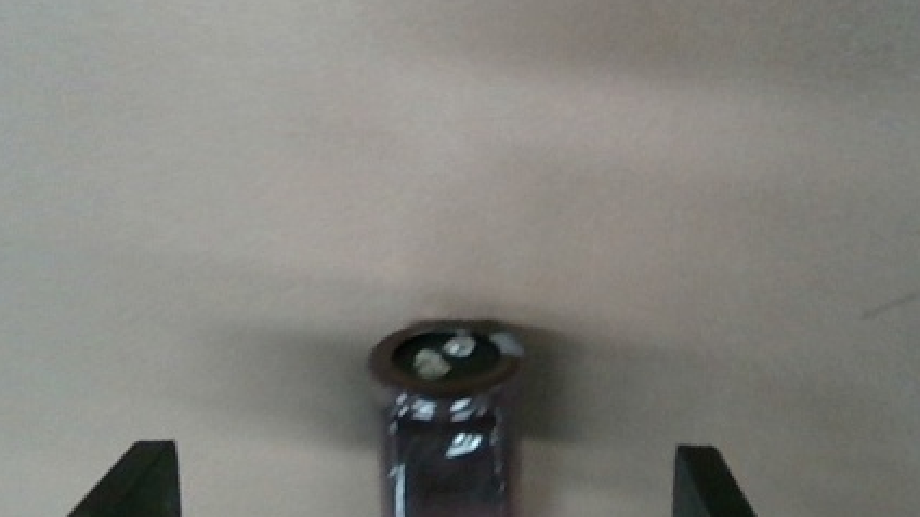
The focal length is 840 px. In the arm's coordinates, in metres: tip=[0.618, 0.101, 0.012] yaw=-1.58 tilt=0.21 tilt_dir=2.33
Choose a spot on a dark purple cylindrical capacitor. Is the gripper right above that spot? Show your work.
Dark purple cylindrical capacitor: pixel (451, 511)
Going straight down, the gripper lands at: (426, 490)
Offset right in the image ≈ 0.006 m
Offset up in the image ≈ 0.000 m
Image right, in the arm's axes = (cos(yaw), sin(yaw)) = (cos(-1.58), sin(-1.58)) = (-0.009, -1.000)
Image up, in the arm's axes = (-sin(yaw), cos(yaw)) = (1.000, -0.009)
Move = offset right · image right + offset up · image up = 0.006 · (-0.009, -1.000) + 0.000 · (1.000, -0.009) = (0.000, -0.006) m
New position = tip + move = (0.618, 0.101) + (0.000, -0.006) = (0.618, 0.095) m
Distance to move = √(0.000² + (-0.006)²) = 0.006 m
Lined up (within 0.02 m)? 0.006 < 0.02, so yes
